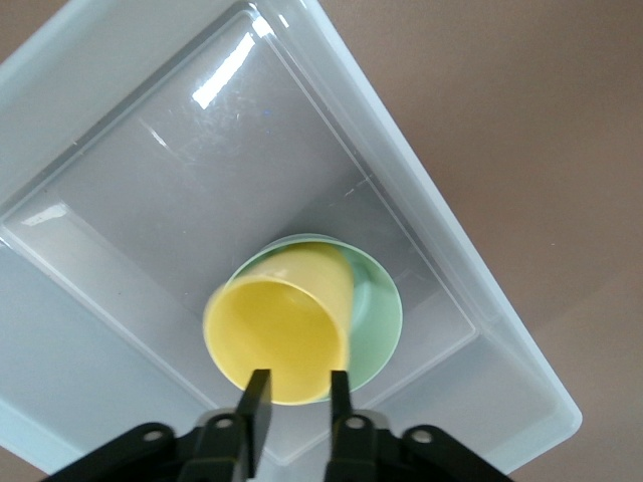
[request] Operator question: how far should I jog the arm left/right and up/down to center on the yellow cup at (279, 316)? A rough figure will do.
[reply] left: 2 centimeters and up: 0 centimeters
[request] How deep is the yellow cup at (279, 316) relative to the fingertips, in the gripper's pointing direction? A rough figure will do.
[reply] 10 centimeters
